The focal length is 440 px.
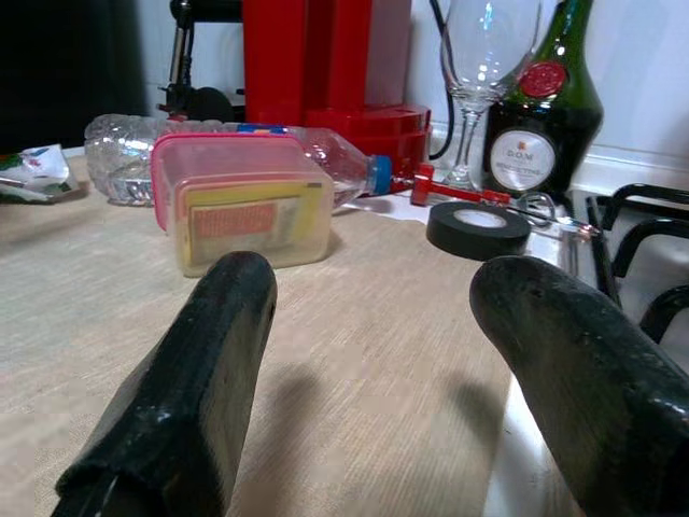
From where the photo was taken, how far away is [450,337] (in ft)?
0.660

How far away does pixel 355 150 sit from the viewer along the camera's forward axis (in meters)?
0.332

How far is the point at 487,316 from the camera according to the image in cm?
9.9

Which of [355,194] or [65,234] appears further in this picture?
[355,194]

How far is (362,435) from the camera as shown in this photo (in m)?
0.143

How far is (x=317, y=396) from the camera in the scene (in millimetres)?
157

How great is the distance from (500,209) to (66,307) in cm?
29.4

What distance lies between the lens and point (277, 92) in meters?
0.383

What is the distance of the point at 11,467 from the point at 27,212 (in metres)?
0.231

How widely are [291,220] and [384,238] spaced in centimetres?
9.0

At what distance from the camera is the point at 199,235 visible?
0.724 feet

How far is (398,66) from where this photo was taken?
0.474 m

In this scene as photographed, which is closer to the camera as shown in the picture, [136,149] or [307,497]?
[307,497]

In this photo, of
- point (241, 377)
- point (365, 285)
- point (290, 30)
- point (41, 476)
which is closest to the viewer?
point (241, 377)

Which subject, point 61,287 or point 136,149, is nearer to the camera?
point 61,287

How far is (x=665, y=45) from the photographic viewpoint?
0.437 metres

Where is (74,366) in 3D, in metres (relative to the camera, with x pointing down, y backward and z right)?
(0.042, -0.159, -0.102)

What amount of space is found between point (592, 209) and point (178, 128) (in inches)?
14.05

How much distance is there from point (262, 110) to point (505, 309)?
35.5 cm

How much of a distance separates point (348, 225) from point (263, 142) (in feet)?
0.297

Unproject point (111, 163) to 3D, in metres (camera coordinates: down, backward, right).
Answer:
(-0.064, -0.301, -0.167)

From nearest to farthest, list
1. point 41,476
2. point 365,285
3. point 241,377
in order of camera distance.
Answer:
point 241,377, point 41,476, point 365,285

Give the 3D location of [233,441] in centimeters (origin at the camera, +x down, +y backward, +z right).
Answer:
(3.1, -7.0, -1.9)
